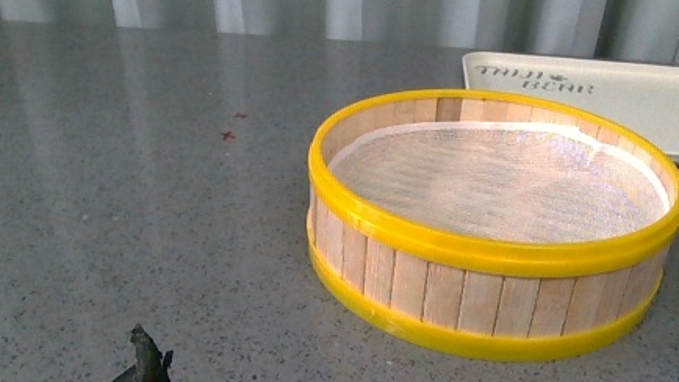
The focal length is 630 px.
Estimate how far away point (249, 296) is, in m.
0.347
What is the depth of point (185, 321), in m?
0.328
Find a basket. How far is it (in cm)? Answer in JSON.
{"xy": [470, 293], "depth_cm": 29.4}
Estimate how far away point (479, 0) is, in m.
0.771
